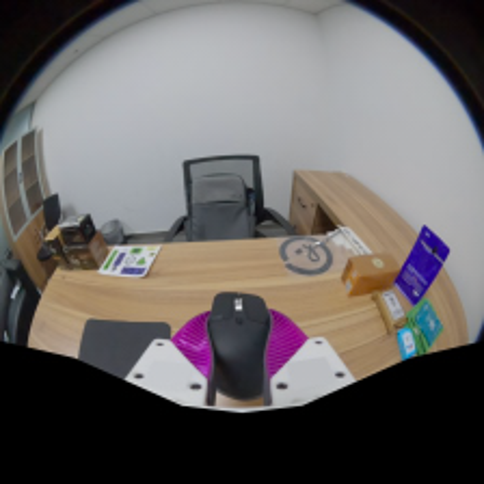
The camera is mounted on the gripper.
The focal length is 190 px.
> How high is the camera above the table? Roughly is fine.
358 millimetres
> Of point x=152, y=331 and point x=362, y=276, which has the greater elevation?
point x=362, y=276
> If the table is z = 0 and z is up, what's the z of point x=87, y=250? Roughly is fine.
84 millimetres
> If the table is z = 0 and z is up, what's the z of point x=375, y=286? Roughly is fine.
29 millimetres
